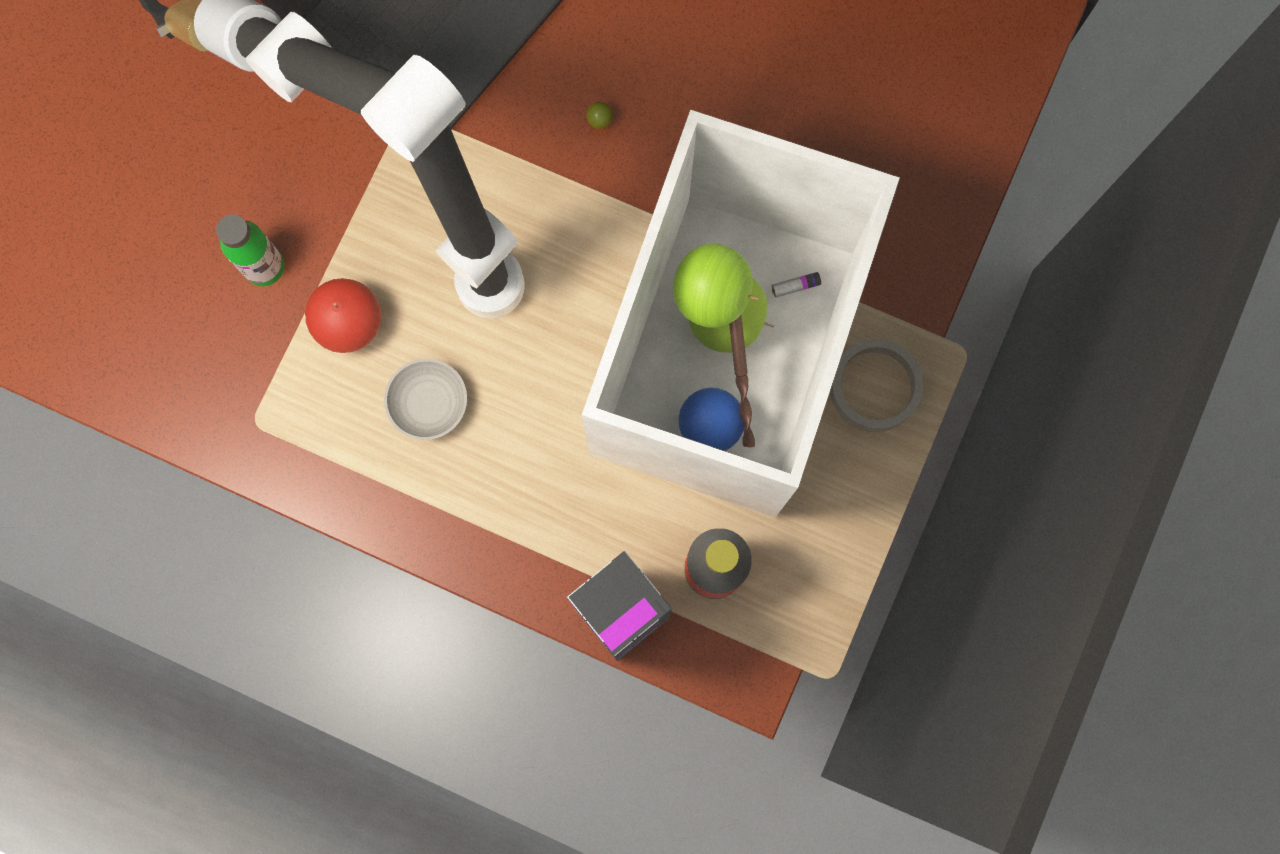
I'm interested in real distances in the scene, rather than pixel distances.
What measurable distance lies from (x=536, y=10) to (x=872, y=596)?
1.168 meters

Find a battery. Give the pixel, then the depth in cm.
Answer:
(796, 284), 155.7 cm

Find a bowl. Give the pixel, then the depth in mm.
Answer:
(425,399), 1548 mm

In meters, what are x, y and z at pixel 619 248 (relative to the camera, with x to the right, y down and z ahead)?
(-0.022, -0.188, 1.581)

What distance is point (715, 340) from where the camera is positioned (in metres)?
1.498

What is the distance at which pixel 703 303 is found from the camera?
139.7 cm

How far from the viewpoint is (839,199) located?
4.723 feet

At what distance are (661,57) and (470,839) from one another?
1002 millimetres

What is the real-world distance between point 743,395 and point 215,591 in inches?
48.91

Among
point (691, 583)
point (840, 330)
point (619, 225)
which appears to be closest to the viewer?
point (840, 330)

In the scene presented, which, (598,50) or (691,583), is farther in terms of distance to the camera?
(598,50)

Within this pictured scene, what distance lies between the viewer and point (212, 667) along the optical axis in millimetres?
2378

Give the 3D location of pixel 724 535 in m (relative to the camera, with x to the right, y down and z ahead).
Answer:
(0.080, 0.102, 1.417)

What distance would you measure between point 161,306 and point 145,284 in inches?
1.17

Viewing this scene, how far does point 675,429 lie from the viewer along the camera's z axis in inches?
60.78

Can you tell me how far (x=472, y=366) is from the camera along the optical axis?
1.558 meters

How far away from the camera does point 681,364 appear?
61.25 inches

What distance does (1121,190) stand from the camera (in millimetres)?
1982

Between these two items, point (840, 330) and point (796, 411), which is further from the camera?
point (796, 411)
